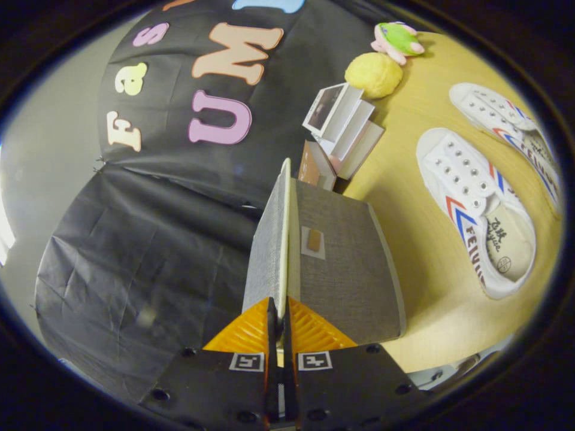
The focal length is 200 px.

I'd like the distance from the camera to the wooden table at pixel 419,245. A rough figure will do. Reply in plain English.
Somewhere near 23 centimetres.
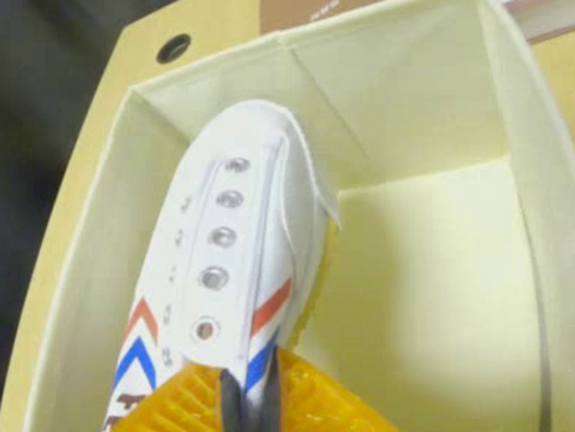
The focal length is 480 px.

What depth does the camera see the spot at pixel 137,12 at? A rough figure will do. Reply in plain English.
That's 82 centimetres.
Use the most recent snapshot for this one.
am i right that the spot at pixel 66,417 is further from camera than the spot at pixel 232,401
yes
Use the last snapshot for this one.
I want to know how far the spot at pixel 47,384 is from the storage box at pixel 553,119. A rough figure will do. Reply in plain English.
About 22 centimetres, straight-line.
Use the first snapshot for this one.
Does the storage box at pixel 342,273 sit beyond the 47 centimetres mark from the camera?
no
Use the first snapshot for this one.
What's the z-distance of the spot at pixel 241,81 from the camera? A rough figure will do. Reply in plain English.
63 centimetres from the camera.
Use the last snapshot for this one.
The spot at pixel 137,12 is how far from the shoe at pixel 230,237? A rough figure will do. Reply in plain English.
Approximately 86 centimetres.
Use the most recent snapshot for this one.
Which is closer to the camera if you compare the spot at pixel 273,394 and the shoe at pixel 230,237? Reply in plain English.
Looks like the spot at pixel 273,394.
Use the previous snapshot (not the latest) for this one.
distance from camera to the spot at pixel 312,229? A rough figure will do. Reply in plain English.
Roughly 24 centimetres.
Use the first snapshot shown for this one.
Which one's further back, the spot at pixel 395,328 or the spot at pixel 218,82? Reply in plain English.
The spot at pixel 218,82 lies farther out.
